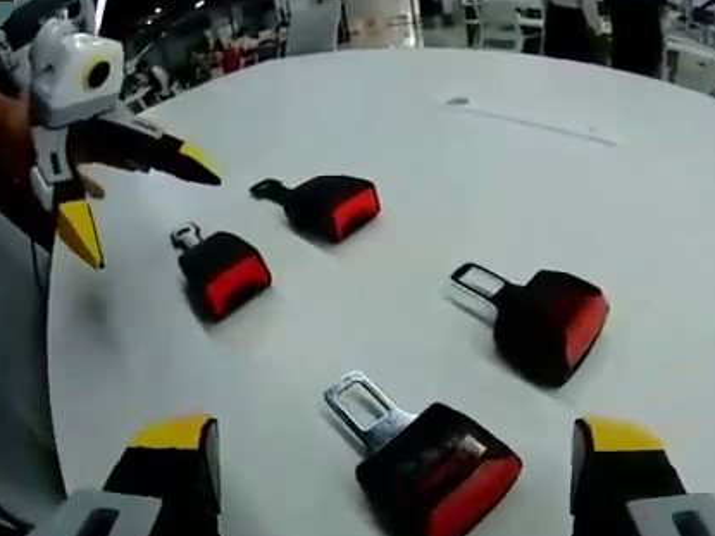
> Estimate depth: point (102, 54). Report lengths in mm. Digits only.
189
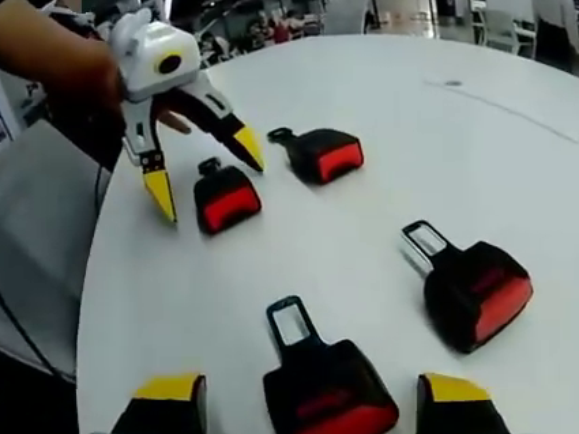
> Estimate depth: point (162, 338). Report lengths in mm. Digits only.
172
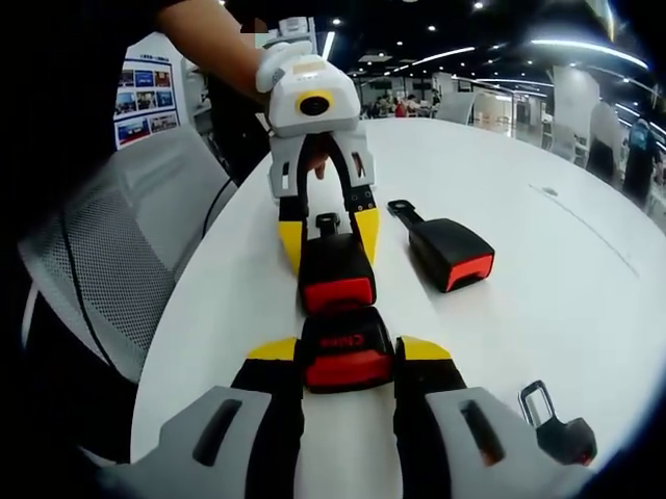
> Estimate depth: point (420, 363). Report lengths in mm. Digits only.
78
